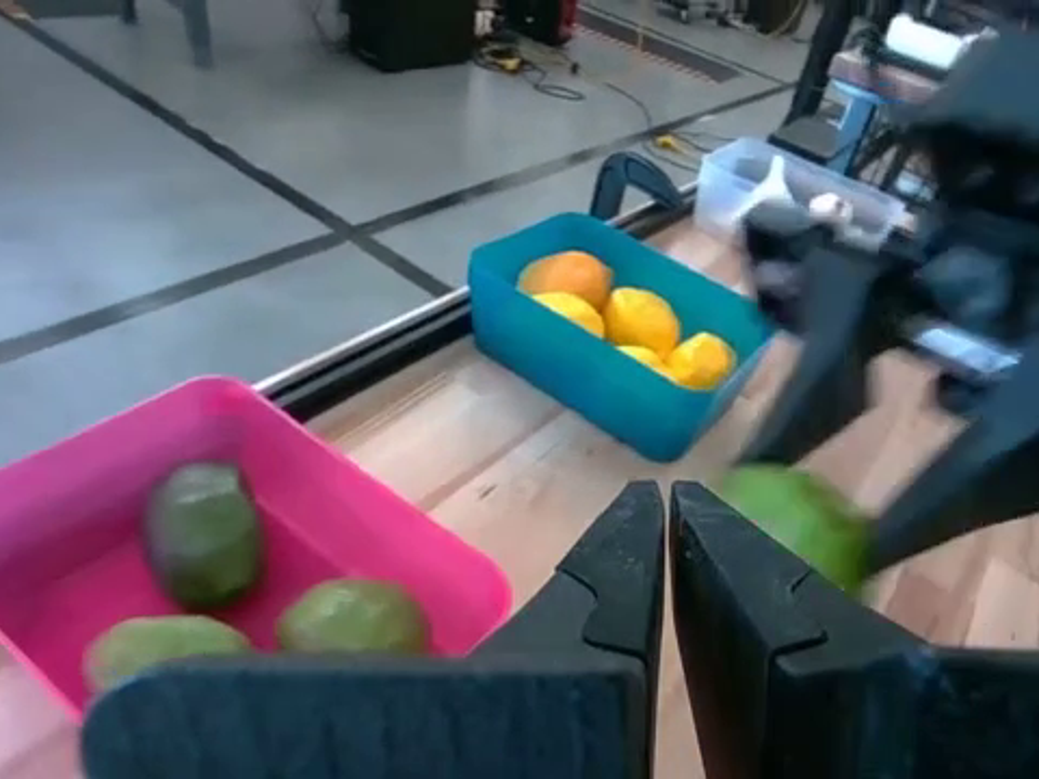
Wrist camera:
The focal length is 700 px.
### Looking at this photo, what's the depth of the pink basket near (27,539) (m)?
About 0.289 meters

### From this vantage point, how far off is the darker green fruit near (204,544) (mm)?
About 283 millimeters

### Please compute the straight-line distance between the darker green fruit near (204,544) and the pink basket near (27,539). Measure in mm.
About 79 millimeters

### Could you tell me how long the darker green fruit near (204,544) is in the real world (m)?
About 0.061 meters

